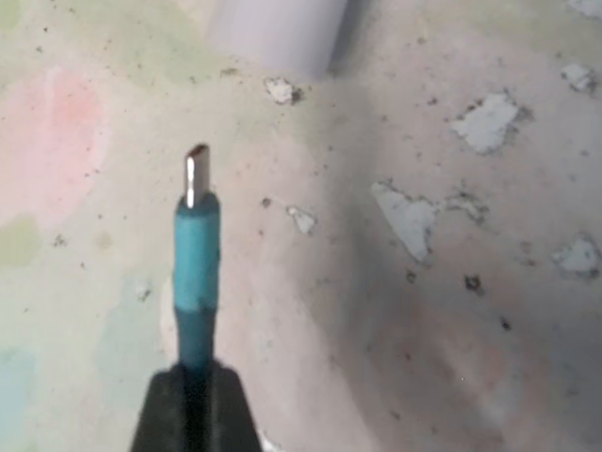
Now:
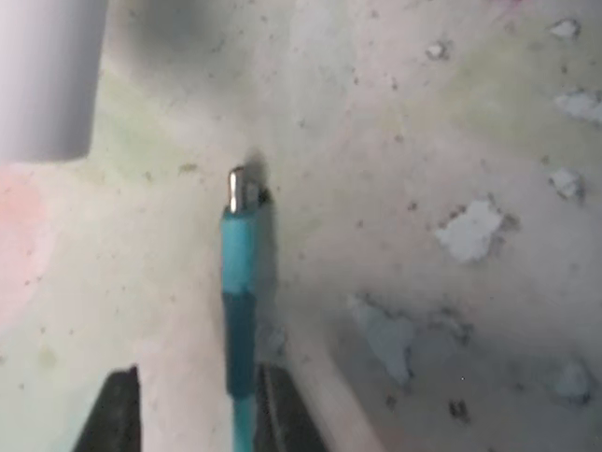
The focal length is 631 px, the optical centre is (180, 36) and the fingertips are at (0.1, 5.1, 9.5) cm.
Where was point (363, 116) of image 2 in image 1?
[388, 21]
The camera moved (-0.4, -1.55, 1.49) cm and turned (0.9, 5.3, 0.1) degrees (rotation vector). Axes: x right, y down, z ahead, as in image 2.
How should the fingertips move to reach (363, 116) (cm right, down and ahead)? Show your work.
Match in image 1: (388, 21)
Lens distortion: small
With the camera's turn undone = (388, 21) rotated by (-0.9, -5.3, -0.1) degrees = (325, 31)
Parallax in y = 31 − 116 = -85 px
Pixels from centre = 31 − 36 = -5 px
Depth = (focal length × move down − pixels from centre × move ahead) / parallax = (631 × (-1.55) − (-5) × 1.49) / (-85) = (-978.05 − (-7.45)) / (-85) = -970.6 / (-85) = 11.4 cm
Right of the camera = (x − centre x) × depth / focal length = (363 − 180) × 11.4 / 631 = 3.3 cm
Down from the camera = (y − centre y) × depth / focal length = (116 − 36) × 11.4 / 631 = 1.4 cm
Offset = (right, down, depth) − fingertips = (3.3, 1.4, 11.4) − (0.1, 5.1, 9.5) = (3.2, -3.7, 1.9) cm
Between the fingers? no
